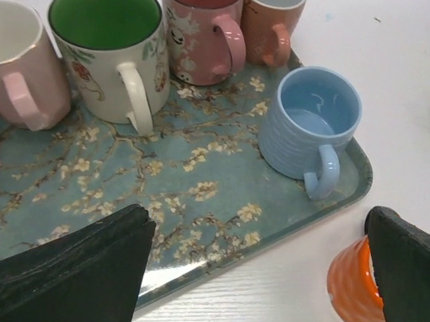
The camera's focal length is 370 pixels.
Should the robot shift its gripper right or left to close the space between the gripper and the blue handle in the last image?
right
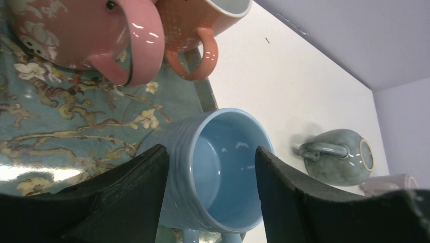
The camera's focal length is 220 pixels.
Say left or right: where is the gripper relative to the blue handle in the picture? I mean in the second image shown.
left
